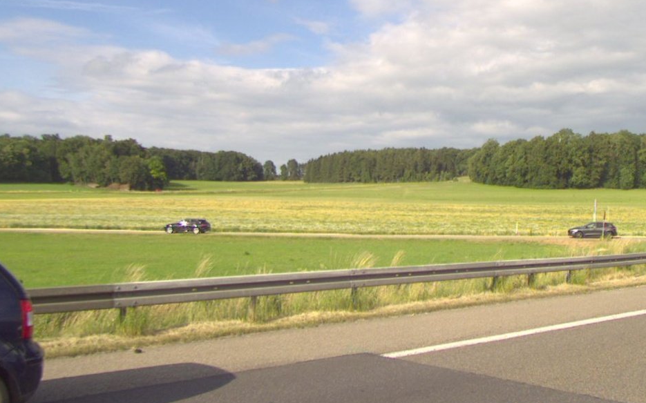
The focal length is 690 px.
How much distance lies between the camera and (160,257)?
44.6 metres

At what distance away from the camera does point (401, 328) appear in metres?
9.85

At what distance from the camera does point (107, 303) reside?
8904 millimetres

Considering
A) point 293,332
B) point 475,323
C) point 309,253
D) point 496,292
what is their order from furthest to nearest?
point 309,253 → point 496,292 → point 475,323 → point 293,332

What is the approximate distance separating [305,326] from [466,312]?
2.92 metres

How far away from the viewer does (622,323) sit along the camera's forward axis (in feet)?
32.9

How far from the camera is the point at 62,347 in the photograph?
8223mm

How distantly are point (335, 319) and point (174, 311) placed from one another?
394cm

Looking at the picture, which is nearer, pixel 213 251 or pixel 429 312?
pixel 429 312

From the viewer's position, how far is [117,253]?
48428 mm

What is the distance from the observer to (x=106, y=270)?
35914 mm

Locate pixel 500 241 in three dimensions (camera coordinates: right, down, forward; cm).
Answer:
(1567, 343, 5933)

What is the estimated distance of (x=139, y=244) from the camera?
57.5 meters

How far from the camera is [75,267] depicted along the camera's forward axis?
125 ft

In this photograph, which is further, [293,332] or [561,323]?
[561,323]

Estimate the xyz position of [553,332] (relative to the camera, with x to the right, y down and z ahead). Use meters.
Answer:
(3.20, 1.75, 9.23)

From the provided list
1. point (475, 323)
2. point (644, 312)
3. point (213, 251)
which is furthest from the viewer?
point (213, 251)

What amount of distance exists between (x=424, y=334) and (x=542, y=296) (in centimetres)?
567

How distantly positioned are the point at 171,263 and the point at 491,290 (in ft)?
95.8

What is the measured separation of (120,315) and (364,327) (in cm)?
333

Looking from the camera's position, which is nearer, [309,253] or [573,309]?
[573,309]

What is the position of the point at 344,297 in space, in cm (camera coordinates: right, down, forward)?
(38, 157, 1163)

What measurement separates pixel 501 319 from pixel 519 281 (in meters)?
4.44
